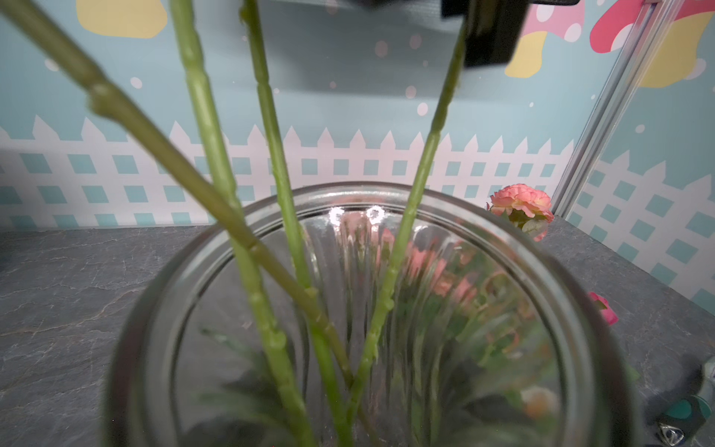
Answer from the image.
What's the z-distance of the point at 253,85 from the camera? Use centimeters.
About 40.1 cm
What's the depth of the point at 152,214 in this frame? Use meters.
About 0.463 m
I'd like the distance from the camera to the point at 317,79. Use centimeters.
About 41.3 cm
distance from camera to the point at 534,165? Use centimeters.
About 57.3 cm
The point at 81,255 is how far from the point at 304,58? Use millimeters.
About 431 mm
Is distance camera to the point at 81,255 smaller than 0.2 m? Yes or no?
No
